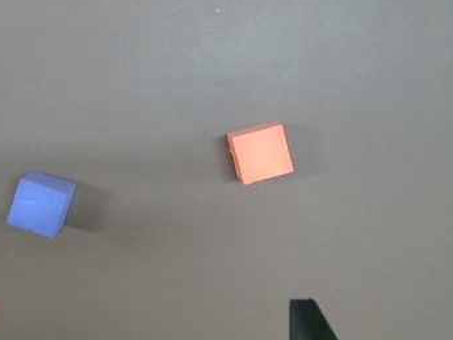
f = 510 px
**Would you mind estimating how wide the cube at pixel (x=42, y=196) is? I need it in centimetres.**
6.6cm

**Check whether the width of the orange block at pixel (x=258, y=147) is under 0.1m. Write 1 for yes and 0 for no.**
1

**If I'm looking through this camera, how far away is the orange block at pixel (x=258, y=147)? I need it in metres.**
0.604m

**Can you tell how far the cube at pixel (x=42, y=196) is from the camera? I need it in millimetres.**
610mm

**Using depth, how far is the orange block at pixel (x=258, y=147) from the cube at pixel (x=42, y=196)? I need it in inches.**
10.4in

